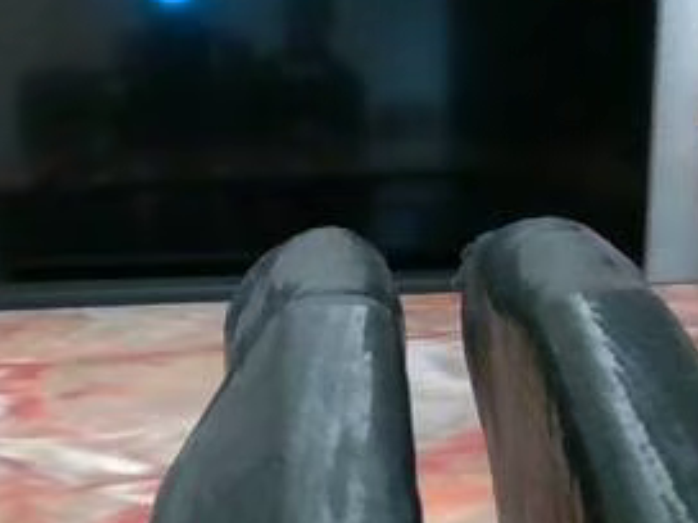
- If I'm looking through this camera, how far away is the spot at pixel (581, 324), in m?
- About 0.074 metres from the camera.
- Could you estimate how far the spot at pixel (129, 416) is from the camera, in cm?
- It's 67.7 centimetres away.
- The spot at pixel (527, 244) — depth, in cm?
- I'd estimate 9.0 centimetres.
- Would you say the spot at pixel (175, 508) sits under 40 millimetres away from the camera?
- no
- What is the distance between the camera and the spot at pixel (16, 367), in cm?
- Approximately 79.0 centimetres.
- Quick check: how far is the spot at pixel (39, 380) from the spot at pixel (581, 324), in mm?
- 736 millimetres
